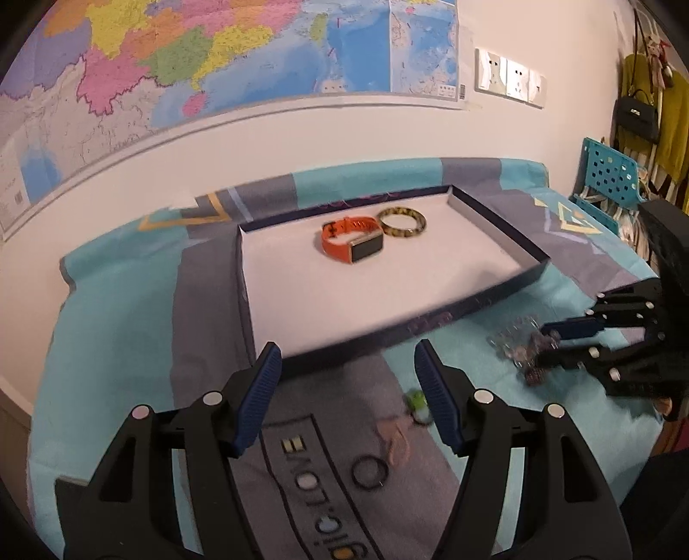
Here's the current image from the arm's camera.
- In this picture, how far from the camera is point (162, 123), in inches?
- 9.4 inches
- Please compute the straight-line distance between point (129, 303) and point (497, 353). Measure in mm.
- 380 millimeters
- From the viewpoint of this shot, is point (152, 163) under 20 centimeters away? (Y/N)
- N
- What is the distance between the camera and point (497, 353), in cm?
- 18.2 centimeters
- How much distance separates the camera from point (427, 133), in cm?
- 38.5 centimeters
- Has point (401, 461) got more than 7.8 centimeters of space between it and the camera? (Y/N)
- Y
